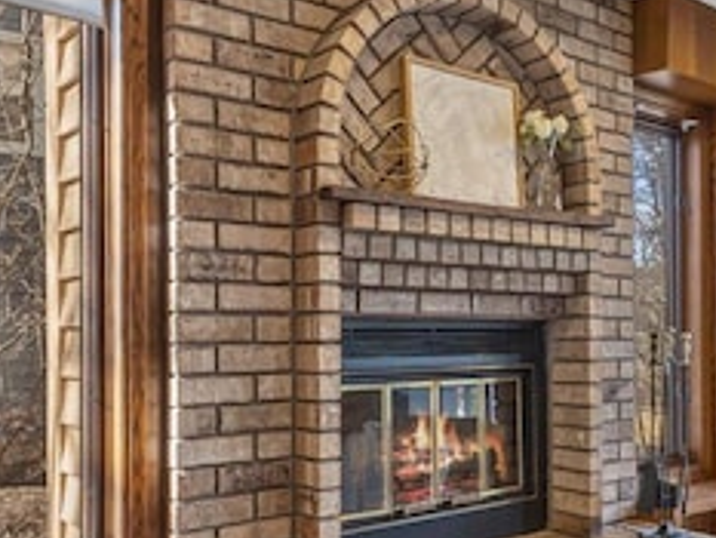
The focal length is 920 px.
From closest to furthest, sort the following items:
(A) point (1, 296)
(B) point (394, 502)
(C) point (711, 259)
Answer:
(A) point (1, 296), (B) point (394, 502), (C) point (711, 259)

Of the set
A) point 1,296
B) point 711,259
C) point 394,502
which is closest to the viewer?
point 1,296

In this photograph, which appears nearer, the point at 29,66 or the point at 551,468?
the point at 29,66

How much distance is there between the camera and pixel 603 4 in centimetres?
375

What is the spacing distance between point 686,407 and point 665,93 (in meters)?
1.45

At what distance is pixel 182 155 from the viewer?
2.76 metres

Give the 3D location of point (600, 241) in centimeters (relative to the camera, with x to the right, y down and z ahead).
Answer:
(94, -11, 348)

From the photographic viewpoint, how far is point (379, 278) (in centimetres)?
308

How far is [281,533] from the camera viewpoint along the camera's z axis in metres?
2.84

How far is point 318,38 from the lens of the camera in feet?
9.86

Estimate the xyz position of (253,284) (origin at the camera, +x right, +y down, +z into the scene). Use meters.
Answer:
(-0.28, 0.05, 2.85)

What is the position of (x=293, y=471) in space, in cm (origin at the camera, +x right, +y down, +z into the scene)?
(-17, 61, 287)

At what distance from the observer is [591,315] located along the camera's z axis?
350 centimetres

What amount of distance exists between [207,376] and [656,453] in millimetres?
2165

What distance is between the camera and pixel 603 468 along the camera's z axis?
3498 millimetres

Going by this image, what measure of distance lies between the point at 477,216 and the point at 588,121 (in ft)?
2.24

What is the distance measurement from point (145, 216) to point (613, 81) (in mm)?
1981

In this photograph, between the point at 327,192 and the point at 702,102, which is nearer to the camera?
the point at 327,192

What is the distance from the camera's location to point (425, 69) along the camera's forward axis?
10.5 ft

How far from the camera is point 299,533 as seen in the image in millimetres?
2842

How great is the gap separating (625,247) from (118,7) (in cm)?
201

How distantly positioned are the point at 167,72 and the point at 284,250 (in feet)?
1.91

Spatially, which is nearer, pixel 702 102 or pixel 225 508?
pixel 225 508
